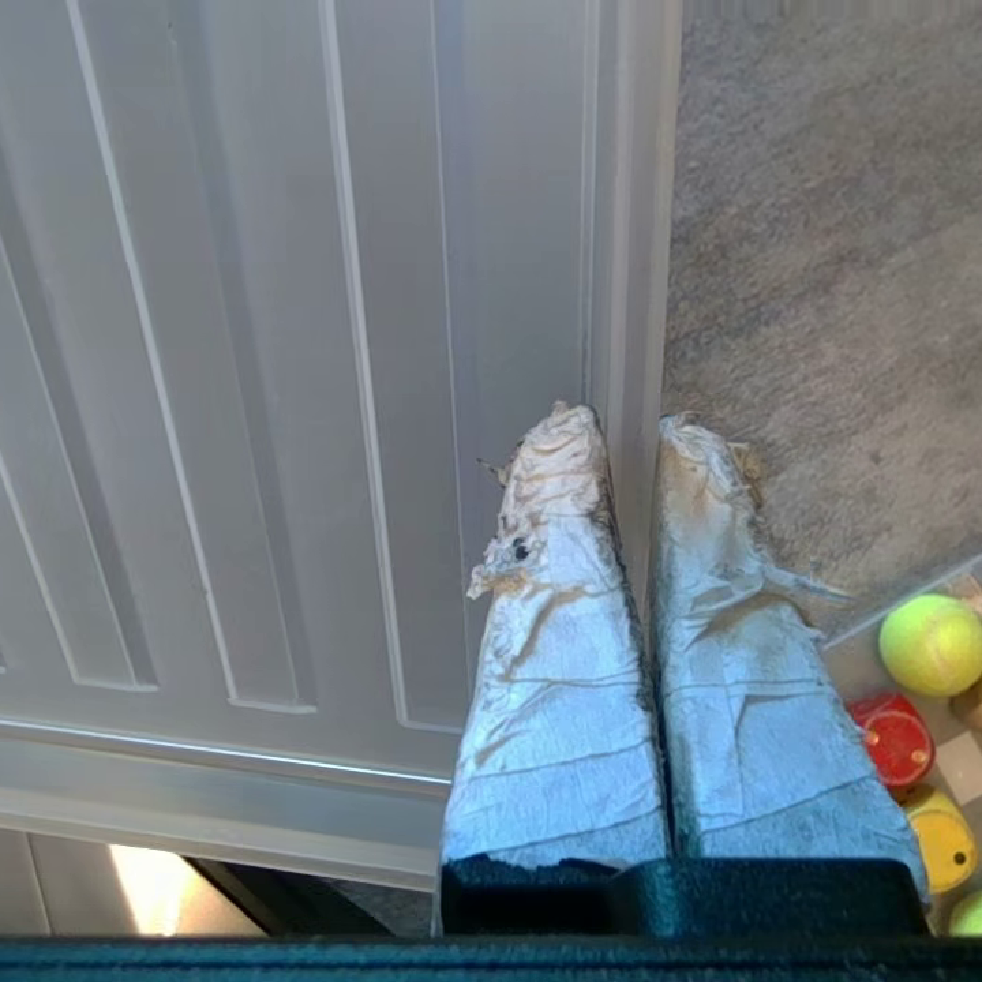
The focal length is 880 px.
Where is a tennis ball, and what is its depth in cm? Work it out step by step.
Location: (933, 632)
Opposite edges: (888, 670), (981, 623)
Span in the image = sqrt((981 - 888)^2 + (670 - 623)^2) = 104 px
True span ≈ 6.4 cm
Depth = focal length * true span / span in the image = 880 * 6.4 / 104 = 54.2 cm
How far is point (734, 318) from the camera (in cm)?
64.3
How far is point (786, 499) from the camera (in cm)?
62.4
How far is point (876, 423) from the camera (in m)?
0.631
